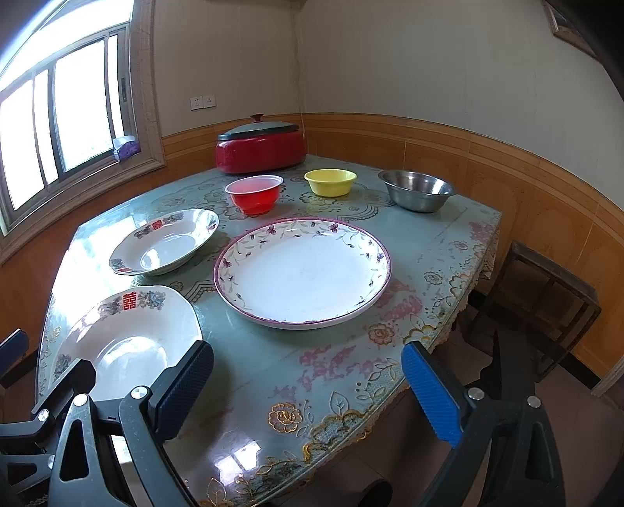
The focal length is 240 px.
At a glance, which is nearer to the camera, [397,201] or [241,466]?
[241,466]

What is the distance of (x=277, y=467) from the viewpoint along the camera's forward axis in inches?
5.12

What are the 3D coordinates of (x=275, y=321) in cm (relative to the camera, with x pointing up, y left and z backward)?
(-4.3, 2.7, -20.3)

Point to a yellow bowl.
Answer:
(330, 181)

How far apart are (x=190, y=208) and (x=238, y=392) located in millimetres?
488

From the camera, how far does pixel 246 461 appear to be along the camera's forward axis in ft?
0.434

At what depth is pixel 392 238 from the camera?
0.367 meters

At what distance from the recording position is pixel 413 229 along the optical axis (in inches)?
15.41

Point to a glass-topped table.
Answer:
(273, 374)

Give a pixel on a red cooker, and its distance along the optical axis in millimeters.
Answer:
(260, 149), 672 millimeters

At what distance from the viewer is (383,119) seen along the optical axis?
1240 millimetres

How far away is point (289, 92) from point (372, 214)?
1.688m

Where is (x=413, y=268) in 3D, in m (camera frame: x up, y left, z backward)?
(0.006, -0.145, -0.304)

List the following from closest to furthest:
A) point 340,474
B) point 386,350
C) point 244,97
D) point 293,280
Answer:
point 386,350, point 293,280, point 340,474, point 244,97

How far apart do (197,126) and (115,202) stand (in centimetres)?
69.5

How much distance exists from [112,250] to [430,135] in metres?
1.514

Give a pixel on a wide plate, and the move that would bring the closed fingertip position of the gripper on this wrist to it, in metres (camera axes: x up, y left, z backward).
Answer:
(302, 271), offset (0.037, 0.006, -0.167)

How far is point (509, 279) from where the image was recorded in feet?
3.379

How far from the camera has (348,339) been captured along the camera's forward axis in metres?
0.223

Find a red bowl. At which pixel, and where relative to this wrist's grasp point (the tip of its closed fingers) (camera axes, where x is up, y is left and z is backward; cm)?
[256,194], offset (17.7, 9.3, -28.1)

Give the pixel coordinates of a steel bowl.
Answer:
[416, 190]

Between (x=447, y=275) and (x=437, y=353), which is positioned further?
(x=437, y=353)

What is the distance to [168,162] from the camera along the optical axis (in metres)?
1.190
